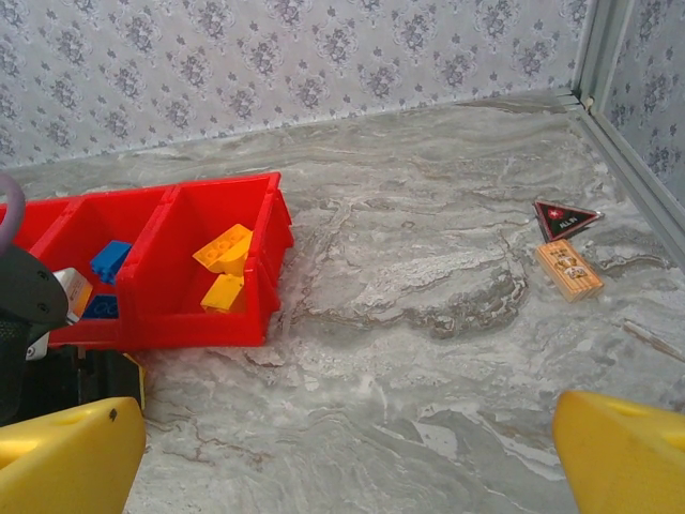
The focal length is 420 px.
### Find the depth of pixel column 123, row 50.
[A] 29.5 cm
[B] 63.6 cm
[B] 63.6 cm

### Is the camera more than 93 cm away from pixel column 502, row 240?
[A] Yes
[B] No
[B] No

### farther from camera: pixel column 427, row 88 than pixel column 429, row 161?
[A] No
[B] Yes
[B] Yes

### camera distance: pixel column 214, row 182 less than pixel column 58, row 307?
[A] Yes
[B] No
[B] No

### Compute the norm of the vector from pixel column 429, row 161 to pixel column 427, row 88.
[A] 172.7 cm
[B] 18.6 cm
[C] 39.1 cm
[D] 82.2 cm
[B] 18.6 cm

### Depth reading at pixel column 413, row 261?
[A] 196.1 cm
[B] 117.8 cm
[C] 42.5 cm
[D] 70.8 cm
[C] 42.5 cm

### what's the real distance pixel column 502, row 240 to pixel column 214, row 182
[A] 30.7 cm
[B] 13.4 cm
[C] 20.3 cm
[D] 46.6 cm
[A] 30.7 cm

